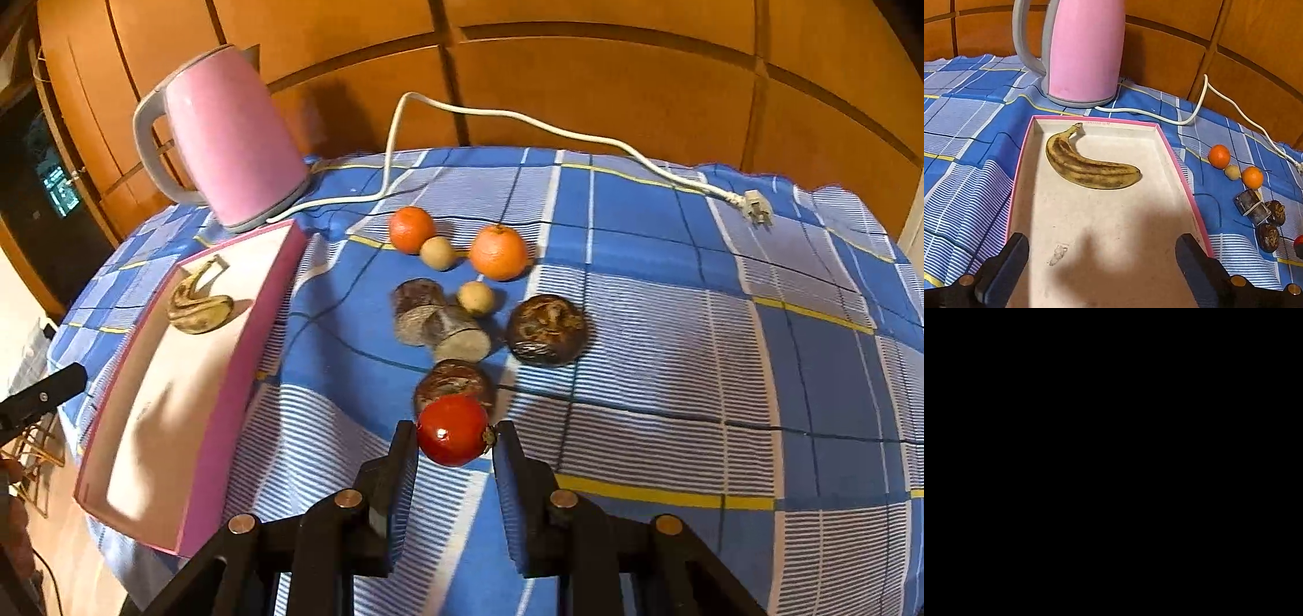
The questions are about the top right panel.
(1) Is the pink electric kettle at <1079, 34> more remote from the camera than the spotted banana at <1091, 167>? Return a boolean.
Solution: True
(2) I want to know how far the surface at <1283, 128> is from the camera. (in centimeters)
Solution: Approx. 48.4 centimeters
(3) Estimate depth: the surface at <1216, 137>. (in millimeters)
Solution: Approx. 409 millimeters
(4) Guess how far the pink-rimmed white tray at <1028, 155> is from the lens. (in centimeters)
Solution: Approx. 25.0 centimeters
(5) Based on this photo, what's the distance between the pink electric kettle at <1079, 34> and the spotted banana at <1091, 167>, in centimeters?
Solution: Approx. 20.4 centimeters
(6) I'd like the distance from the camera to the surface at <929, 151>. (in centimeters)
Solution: Approx. 24.0 centimeters
